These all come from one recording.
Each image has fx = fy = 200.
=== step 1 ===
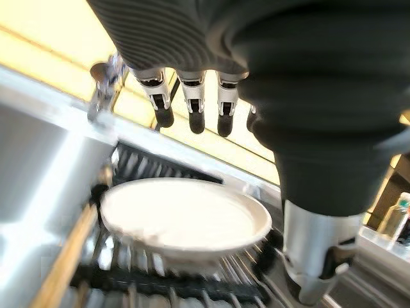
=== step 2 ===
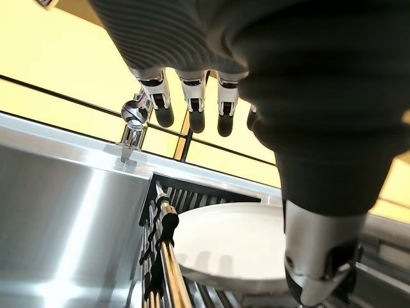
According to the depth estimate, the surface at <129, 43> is 0.075 metres from the camera.
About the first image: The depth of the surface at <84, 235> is 0.123 metres.
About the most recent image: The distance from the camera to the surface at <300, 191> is 0.068 metres.
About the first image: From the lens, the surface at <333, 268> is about 0.071 metres away.
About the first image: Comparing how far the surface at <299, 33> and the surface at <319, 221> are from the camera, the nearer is the surface at <299, 33>.
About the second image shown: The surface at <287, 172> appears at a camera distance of 0.068 metres.
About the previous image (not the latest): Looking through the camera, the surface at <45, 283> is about 0.089 metres away.
